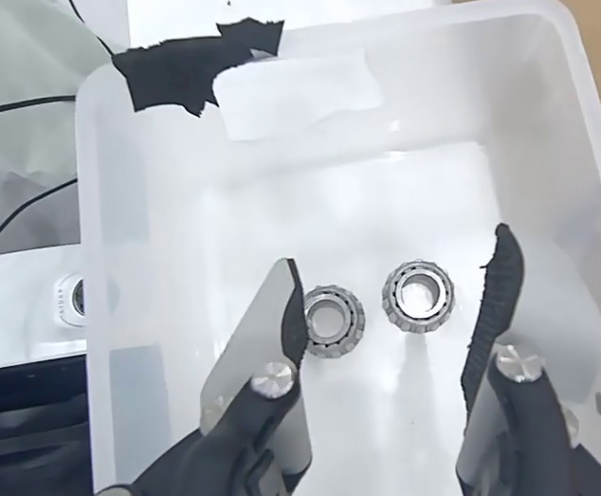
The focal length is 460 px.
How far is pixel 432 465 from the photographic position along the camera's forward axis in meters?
0.218

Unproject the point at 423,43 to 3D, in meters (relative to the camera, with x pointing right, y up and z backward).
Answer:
(0.049, 0.084, -0.181)

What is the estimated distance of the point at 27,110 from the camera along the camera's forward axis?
52.3 cm

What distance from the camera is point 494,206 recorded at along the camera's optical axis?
0.242 meters

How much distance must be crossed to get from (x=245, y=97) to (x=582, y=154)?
0.467ft

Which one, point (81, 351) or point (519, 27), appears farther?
point (81, 351)

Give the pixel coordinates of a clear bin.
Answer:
[453,13]

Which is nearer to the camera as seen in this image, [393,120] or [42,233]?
[393,120]

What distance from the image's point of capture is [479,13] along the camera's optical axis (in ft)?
0.558

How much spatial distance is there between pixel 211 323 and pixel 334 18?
0.669ft

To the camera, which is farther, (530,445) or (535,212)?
(535,212)

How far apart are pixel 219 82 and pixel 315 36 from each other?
1.78 inches

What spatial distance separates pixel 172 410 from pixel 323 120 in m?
0.170

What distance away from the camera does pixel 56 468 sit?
1.851 ft

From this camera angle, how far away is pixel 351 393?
0.771 ft

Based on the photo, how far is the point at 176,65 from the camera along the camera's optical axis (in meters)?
0.189

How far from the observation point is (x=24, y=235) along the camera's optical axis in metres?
0.958

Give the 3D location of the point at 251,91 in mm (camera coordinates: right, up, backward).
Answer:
(-21, 68, -204)
